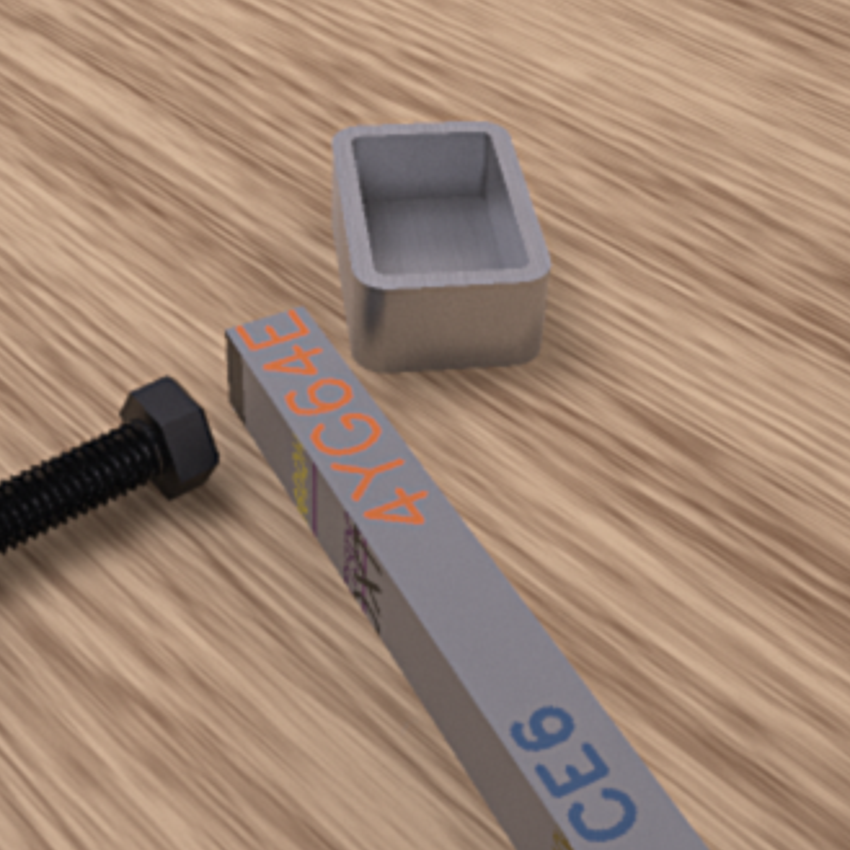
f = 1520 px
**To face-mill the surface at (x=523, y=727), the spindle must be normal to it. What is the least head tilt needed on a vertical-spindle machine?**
0 degrees

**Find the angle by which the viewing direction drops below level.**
44 degrees

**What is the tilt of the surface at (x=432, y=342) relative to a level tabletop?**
90 degrees

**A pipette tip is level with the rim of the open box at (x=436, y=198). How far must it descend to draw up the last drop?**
0.02m

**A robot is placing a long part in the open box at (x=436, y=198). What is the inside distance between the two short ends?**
0.07m

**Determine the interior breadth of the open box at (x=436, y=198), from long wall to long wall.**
0.04m

